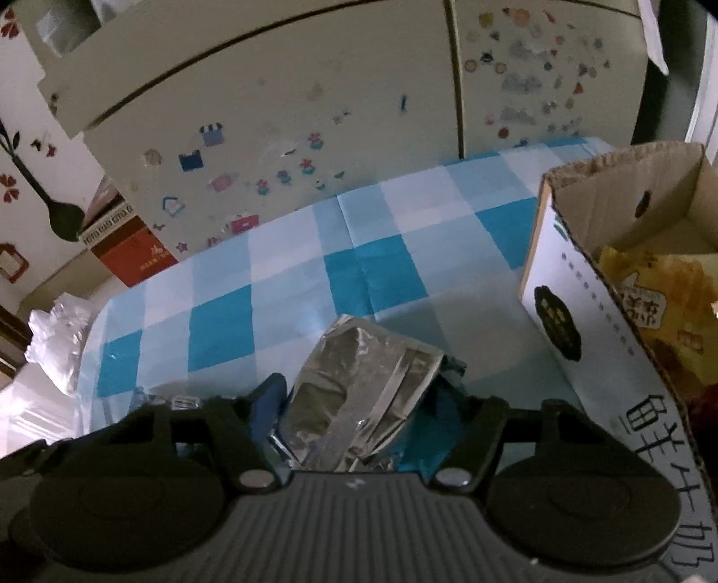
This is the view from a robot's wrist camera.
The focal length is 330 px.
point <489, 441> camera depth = 7 centimeters
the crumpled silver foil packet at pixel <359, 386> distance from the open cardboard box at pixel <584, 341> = 10 centimeters
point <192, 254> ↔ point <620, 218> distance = 32 centimeters
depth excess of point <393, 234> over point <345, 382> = 9 centimeters
